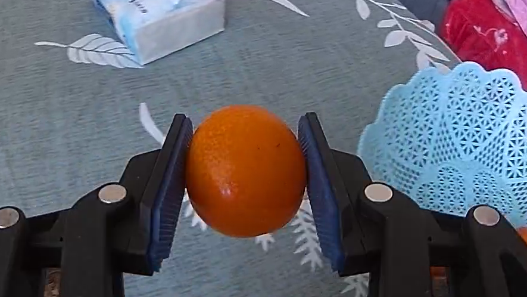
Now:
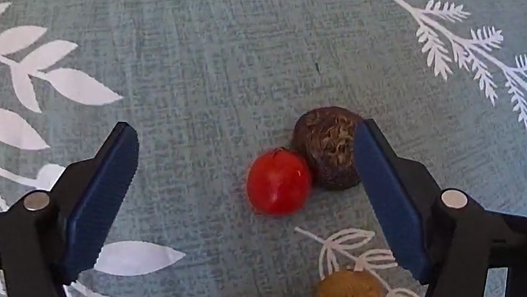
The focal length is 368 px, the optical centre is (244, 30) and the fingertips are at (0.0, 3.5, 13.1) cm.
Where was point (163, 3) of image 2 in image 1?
out of view
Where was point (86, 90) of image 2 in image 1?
out of view
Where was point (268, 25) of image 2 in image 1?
[38, 186]
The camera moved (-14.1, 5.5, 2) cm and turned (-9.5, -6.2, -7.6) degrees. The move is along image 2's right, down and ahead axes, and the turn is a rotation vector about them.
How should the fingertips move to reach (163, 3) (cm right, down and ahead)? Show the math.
In image 1: out of view, so can't triangulate
Depth ~ 21.1 cm
Right of the camera = (x - centre x) * depth / focal length = (163 - 244) * 21.1 / 368 = -4.6 cm
Down from the camera = (y - centre y) * depth / focal length = (3 - 30) * 21.1 / 368 = -1.5 cm
From the fingertips = (right, down, depth) - fingertips = (-4.6, -1.5, 21.1) - (0.0, 3.5, 13.1) = (-4.6, -5.0, 8.0) cm
Between the fingers? no
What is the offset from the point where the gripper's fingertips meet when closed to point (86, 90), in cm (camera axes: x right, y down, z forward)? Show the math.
In image 1: out of view, so can't triangulate
Depth ~ 16.7 cm
Right of the camera ~ -7.8 cm
Down from the camera ~ 2.9 cm
From the fingertips = (right, down, depth) - fingertips = (-7.8, 2.9, 16.7) - (0.0, 3.5, 13.1) = (-7.8, -0.6, 3.6) cm
Between the fingers? no
